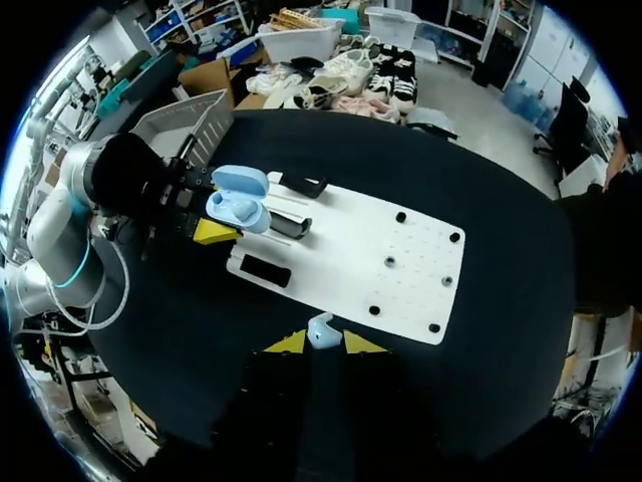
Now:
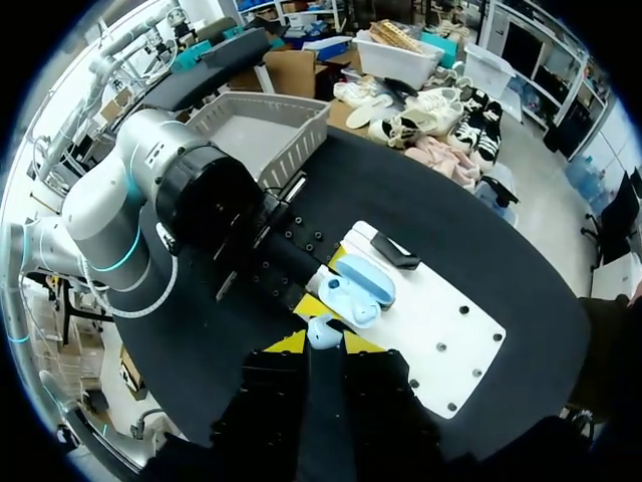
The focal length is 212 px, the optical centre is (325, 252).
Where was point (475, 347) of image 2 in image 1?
[432, 253]
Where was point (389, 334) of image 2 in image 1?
[325, 264]
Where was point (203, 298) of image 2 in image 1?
[157, 295]
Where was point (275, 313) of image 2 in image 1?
[216, 282]
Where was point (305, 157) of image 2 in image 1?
[216, 141]
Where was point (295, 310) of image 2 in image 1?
[195, 236]
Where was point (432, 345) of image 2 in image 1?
[378, 262]
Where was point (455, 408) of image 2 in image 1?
[439, 328]
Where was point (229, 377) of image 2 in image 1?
[196, 364]
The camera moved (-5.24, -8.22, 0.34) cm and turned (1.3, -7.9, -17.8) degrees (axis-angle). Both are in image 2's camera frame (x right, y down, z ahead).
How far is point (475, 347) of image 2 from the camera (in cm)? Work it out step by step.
Same point in image 1: (432, 253)
Lens distortion: too large to triangulate
Depth by eye ≈ 22.4 cm
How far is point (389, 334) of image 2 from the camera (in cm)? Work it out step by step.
Same point in image 1: (325, 264)
Lens distortion: too large to triangulate
Depth by eye ≈ 25.1 cm
